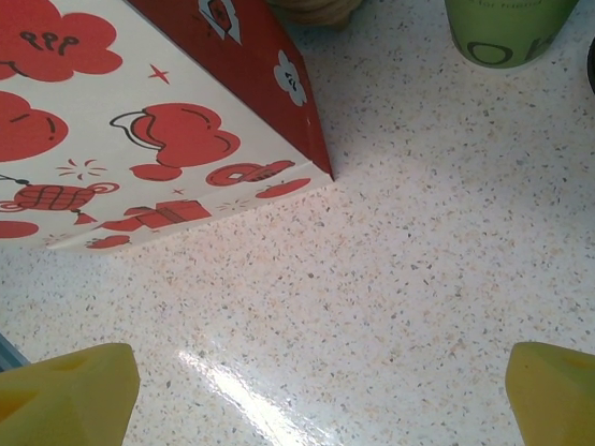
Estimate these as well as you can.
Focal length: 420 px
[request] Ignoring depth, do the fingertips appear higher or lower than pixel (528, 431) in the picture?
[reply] Higher
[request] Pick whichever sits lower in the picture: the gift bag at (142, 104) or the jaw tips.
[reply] The jaw tips
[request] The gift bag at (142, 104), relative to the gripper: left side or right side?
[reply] left
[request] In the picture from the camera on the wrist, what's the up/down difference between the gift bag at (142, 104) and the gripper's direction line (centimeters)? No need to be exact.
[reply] 4 up
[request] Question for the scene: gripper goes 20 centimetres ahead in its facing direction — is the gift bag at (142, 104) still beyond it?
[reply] No
